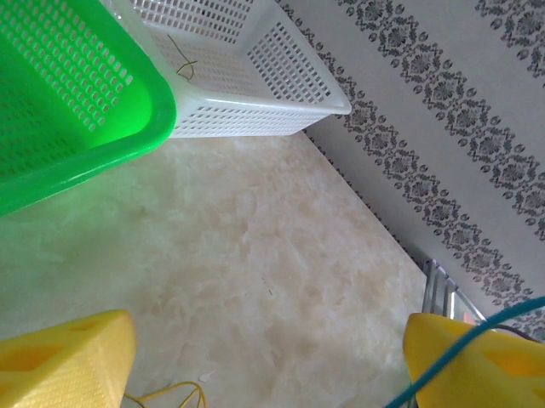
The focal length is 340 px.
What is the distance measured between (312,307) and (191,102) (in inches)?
10.00

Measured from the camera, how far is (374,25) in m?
0.564

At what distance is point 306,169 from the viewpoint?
0.546 m

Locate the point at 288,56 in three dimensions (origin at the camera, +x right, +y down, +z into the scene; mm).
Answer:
(36, -254, 563)

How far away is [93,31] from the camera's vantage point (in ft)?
0.884

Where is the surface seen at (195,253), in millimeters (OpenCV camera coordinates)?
(-68, 45, 322)

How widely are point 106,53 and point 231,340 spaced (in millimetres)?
265

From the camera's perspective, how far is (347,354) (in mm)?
376

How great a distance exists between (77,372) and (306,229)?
1.305 feet

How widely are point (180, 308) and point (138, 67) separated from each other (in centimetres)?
20.2

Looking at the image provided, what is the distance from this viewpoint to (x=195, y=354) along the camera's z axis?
0.269 meters

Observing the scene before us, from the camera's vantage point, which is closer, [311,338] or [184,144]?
[311,338]

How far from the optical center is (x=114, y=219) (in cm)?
28.8

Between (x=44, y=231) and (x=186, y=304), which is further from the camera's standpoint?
(x=186, y=304)

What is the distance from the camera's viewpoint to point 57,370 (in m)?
0.063

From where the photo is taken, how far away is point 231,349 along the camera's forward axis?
0.291 m

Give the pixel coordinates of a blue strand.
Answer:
(464, 343)

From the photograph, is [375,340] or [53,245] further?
[375,340]
